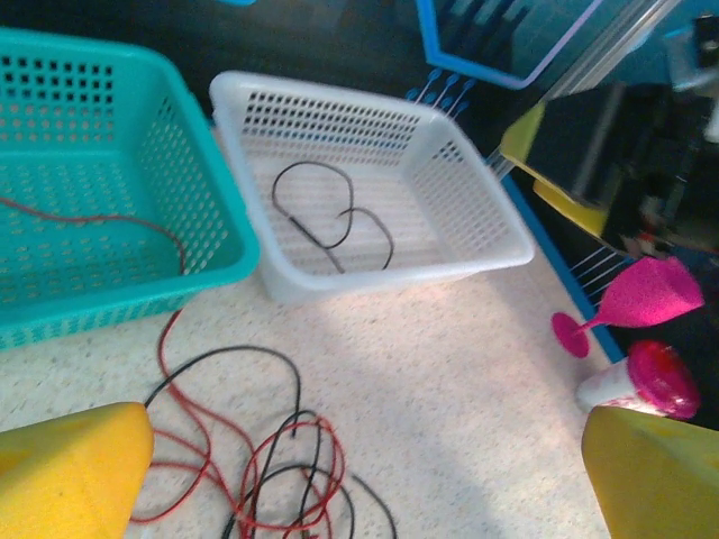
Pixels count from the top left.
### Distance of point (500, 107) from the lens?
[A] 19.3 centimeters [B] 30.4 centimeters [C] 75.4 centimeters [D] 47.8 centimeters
[C] 75.4 centimeters

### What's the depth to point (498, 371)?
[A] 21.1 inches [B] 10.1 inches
[A] 21.1 inches

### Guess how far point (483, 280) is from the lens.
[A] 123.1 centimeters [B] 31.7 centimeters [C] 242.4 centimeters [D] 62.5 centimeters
[D] 62.5 centimeters

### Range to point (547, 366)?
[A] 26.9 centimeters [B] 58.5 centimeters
[B] 58.5 centimeters

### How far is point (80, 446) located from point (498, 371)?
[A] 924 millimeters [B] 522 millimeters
[B] 522 millimeters

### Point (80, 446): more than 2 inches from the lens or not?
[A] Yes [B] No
[A] Yes

